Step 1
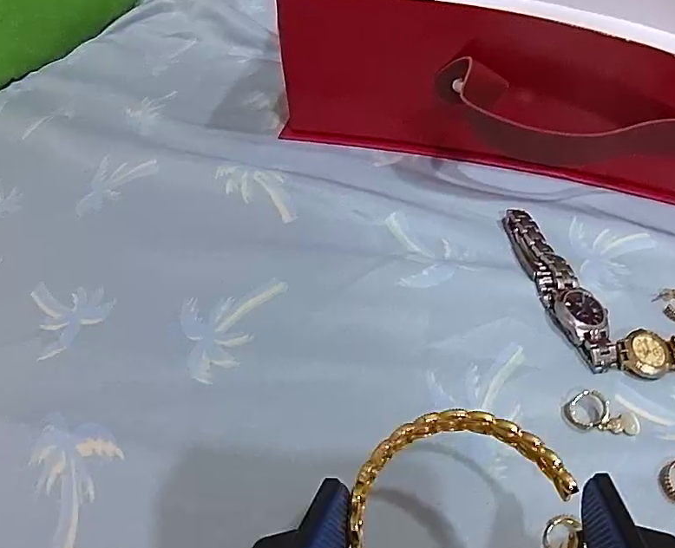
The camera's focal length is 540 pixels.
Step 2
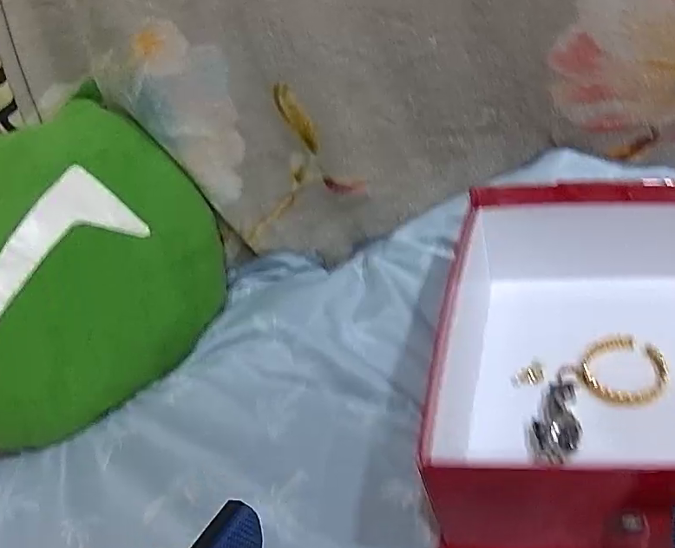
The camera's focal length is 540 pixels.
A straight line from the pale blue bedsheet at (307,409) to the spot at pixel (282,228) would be 0.21 m long.
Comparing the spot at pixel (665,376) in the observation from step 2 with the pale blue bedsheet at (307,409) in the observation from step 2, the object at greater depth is the pale blue bedsheet at (307,409) in the observation from step 2.
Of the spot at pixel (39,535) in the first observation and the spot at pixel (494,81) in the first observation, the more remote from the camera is the spot at pixel (494,81) in the first observation.
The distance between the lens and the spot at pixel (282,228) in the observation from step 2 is 0.54 m.
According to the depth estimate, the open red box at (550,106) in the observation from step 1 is 0.25 m from the camera.
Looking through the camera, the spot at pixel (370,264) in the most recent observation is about 0.47 m away.
